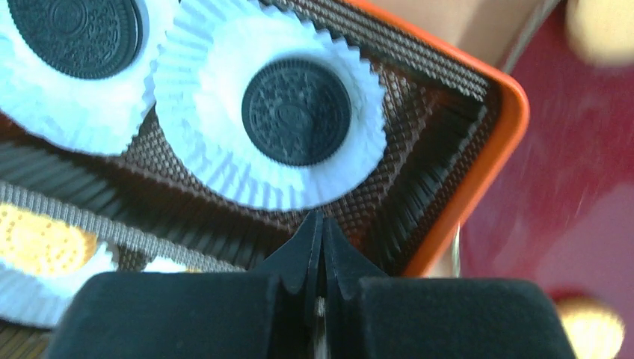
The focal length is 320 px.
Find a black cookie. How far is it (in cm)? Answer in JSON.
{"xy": [296, 101], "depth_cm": 14.3}
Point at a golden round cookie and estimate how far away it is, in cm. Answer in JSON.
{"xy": [47, 248], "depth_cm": 17.0}
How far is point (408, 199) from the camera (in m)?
0.144
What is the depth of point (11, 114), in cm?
14.4
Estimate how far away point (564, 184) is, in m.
0.153
